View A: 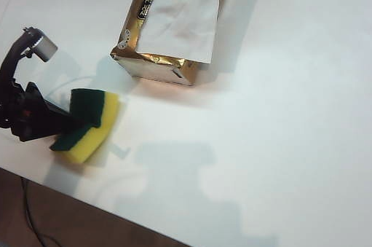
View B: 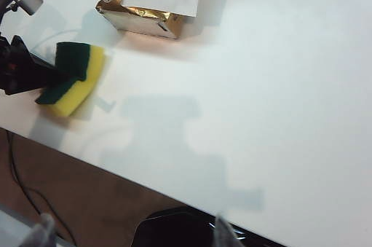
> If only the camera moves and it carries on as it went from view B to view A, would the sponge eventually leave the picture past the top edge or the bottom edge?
The bottom edge.
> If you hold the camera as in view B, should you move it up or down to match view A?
Up.
